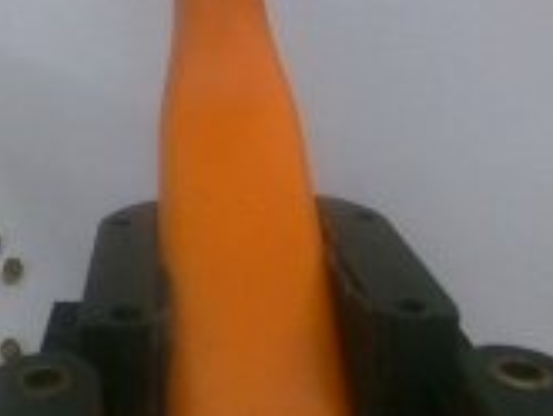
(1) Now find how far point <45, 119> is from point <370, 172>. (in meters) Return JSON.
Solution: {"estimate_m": 0.087}
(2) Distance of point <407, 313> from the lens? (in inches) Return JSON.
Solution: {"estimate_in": 3.0}
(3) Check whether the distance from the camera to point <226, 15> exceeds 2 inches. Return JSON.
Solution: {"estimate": true}
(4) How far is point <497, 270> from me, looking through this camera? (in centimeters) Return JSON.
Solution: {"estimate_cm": 19.2}
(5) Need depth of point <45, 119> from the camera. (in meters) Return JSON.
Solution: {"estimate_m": 0.183}
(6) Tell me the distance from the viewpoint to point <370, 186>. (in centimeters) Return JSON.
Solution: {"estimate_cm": 19.8}
